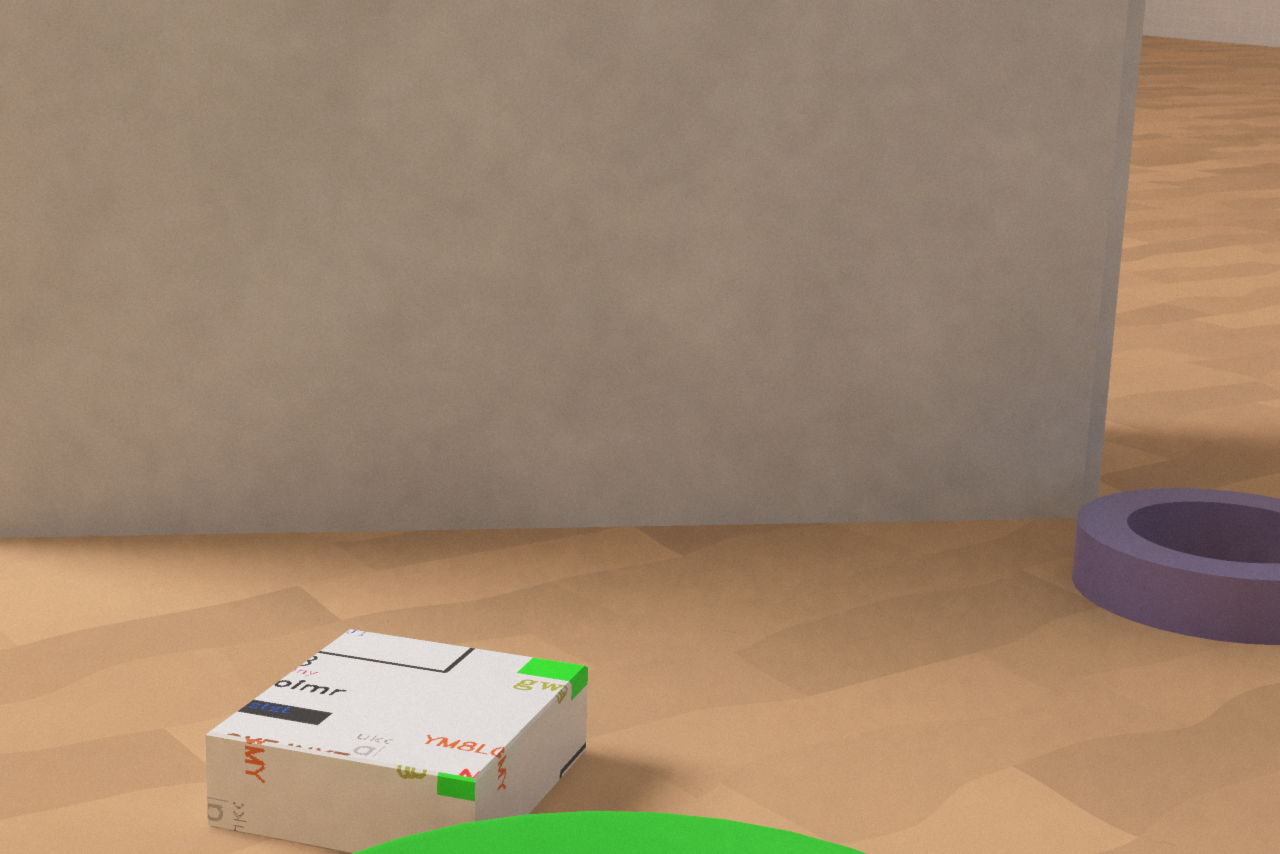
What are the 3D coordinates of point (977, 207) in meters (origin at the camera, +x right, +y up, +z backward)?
(0.136, 0.088, -0.790)

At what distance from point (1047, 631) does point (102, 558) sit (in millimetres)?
352

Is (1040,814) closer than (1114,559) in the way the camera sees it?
Yes

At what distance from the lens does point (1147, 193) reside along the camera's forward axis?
6.068 ft

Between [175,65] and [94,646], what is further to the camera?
[175,65]

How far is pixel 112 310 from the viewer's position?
29.39 inches

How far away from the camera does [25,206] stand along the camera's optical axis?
732 mm

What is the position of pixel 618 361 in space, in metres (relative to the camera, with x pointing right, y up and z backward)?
(-0.009, 0.026, -0.783)

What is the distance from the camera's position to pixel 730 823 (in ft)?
1.633

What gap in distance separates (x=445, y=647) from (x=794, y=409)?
254 millimetres

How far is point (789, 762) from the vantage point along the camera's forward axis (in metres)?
0.584

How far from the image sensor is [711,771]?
576 millimetres

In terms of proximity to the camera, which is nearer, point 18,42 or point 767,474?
point 18,42

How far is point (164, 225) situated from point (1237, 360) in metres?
0.668

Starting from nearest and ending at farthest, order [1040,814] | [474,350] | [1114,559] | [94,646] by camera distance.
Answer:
[1040,814], [94,646], [1114,559], [474,350]

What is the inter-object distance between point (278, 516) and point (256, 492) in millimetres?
13

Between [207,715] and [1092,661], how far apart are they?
0.971 ft

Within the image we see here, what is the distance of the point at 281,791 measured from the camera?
52.0 cm

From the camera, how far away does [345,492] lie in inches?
30.68

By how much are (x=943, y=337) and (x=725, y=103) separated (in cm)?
13.3

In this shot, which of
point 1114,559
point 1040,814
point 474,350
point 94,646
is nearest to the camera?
point 1040,814

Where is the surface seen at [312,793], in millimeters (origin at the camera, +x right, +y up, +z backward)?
(-86, -97, -517)

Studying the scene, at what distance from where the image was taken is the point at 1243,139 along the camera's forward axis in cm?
235.1
